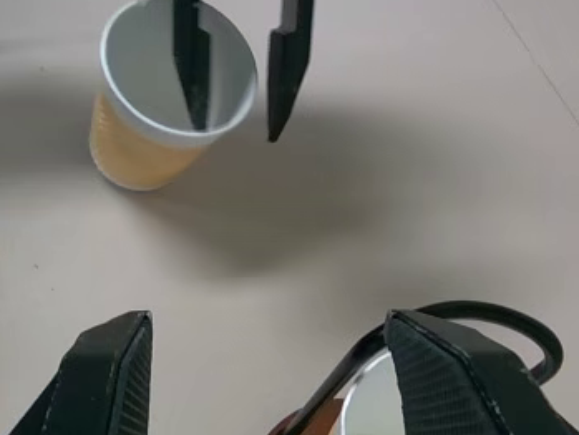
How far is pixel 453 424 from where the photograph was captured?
8.2 centimetres

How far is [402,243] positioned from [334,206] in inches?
1.69

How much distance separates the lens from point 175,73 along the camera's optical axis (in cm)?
33.1

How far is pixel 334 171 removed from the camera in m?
0.39

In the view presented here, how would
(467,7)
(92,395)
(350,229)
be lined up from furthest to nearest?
(467,7)
(350,229)
(92,395)

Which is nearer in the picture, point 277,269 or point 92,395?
point 92,395

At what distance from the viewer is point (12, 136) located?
35.7 centimetres

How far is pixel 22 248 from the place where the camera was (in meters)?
0.32

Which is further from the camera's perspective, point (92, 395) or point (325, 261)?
point (325, 261)

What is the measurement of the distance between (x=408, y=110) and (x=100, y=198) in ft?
0.68

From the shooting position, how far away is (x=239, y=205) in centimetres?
36.6

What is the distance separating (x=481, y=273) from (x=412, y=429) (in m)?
0.29

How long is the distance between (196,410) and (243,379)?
28 millimetres

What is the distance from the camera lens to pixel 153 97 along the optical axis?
0.33 m

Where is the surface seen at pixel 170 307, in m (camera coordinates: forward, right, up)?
(0.325, -0.060, -0.046)

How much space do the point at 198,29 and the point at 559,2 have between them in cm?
35.4

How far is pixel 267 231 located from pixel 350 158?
2.98 inches

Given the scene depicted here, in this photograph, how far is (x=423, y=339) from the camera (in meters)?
0.10

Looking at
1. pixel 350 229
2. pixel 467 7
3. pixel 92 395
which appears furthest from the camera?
pixel 467 7

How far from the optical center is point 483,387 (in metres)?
0.08

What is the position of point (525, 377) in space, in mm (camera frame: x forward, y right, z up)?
(80, 28, -19)

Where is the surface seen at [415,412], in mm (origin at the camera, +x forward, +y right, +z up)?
(98, 18, -29)

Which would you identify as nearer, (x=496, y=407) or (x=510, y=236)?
(x=496, y=407)
